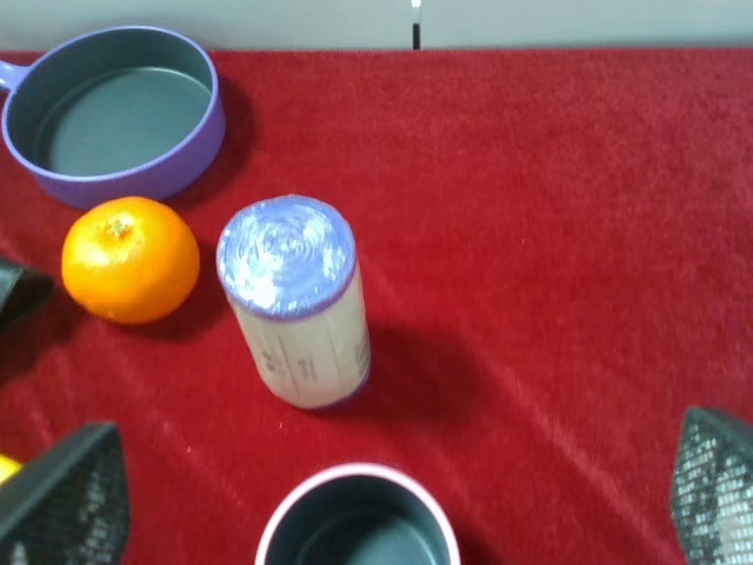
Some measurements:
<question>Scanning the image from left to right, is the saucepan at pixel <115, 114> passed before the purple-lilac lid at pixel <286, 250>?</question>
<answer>yes</answer>
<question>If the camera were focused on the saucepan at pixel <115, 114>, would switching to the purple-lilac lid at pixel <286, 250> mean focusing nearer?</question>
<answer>yes</answer>
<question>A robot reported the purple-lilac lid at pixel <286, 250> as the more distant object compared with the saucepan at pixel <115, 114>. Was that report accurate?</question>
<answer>no</answer>
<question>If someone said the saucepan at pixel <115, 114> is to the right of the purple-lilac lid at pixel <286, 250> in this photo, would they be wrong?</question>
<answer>yes</answer>
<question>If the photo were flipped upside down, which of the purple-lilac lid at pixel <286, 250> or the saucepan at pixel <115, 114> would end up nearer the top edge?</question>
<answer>the purple-lilac lid</answer>
